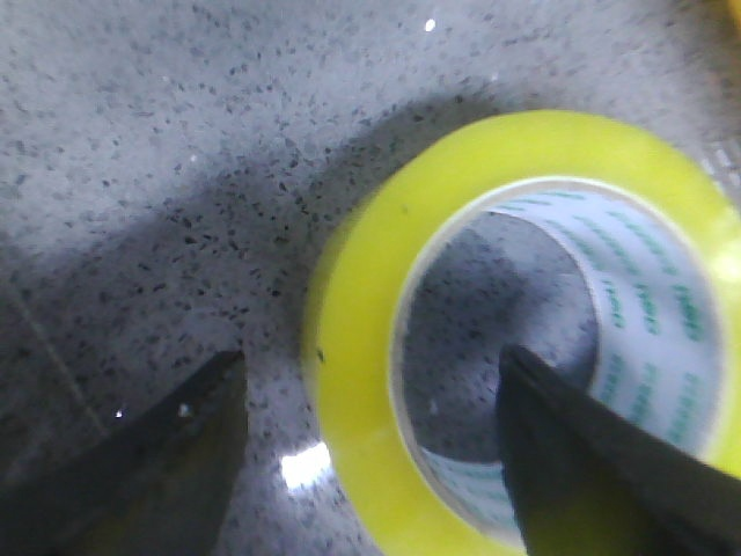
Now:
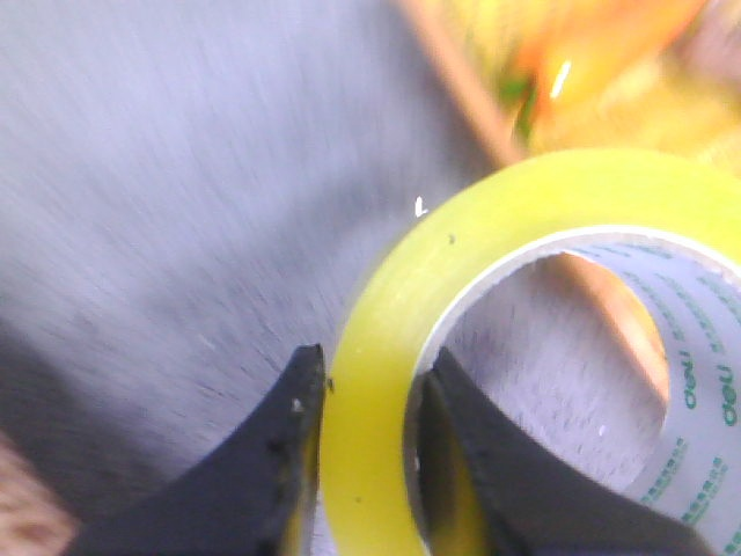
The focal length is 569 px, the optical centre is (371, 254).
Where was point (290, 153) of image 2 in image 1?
out of view
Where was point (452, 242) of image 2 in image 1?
moved
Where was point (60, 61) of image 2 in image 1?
out of view
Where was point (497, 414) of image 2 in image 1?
on the gripper
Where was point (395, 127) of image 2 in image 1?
out of view
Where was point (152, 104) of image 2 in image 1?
out of view
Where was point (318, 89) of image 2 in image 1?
out of view
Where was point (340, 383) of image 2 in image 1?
moved
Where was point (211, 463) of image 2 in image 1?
on the gripper
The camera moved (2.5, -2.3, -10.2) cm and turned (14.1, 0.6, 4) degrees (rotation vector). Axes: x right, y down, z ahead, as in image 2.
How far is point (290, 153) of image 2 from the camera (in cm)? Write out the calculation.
In image 1: out of view, so can't triangulate
Depth by eye ~ 28.1 cm
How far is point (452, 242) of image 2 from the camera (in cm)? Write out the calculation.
In image 1: it moved, so can't triangulate
Depth by eye ~ 11.0 cm
